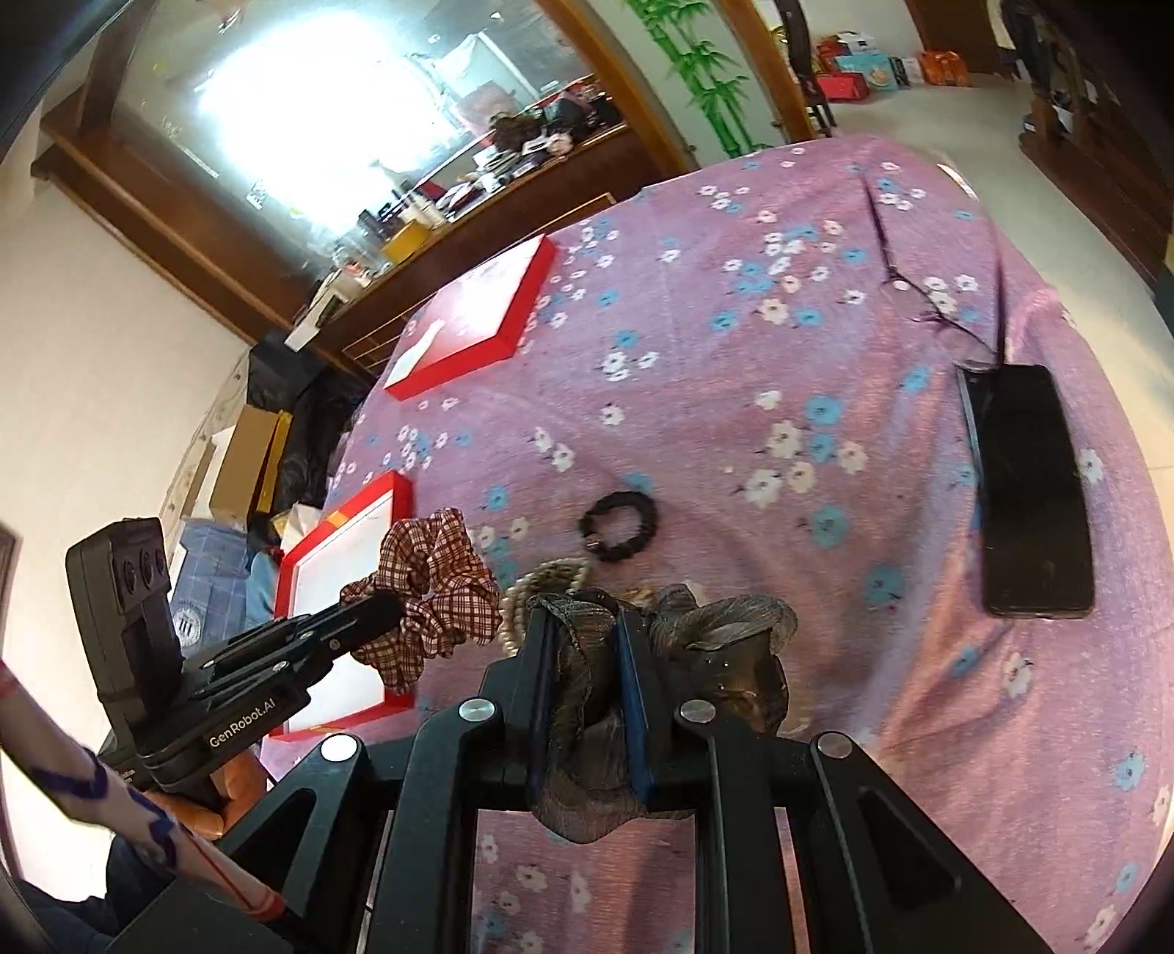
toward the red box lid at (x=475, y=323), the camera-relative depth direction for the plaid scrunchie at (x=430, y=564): farther
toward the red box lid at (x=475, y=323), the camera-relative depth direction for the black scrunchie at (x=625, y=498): farther
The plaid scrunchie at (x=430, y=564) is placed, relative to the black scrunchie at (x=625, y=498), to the left in this shot.
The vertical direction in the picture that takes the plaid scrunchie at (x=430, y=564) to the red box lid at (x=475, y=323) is up.
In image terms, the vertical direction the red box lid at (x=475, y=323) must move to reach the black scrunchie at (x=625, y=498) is down.
